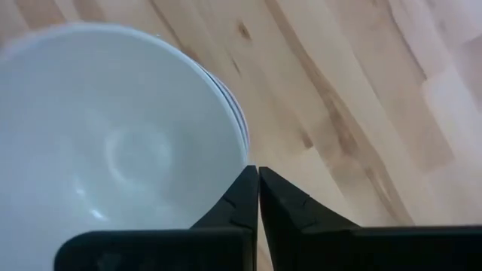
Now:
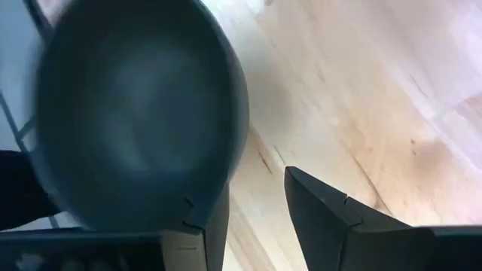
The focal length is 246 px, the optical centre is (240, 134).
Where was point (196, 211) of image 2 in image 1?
on the gripper
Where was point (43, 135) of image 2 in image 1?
out of view
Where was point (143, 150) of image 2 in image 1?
out of view
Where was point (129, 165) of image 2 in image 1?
out of view
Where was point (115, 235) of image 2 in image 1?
on the gripper
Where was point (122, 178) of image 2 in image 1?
out of view
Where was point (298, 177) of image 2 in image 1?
on the gripper
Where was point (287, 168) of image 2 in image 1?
on the gripper
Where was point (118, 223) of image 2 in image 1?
out of view
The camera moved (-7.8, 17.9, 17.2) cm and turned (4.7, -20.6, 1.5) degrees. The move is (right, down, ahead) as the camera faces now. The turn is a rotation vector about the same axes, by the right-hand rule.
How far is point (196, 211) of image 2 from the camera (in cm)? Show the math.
Match in image 1: it moves with the camera, so can't triangulate
Estimated depth ~ 6.4 cm
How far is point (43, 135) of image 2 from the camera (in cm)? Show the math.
Match in image 1: out of view, so can't triangulate
Estimated depth ~ 14.6 cm
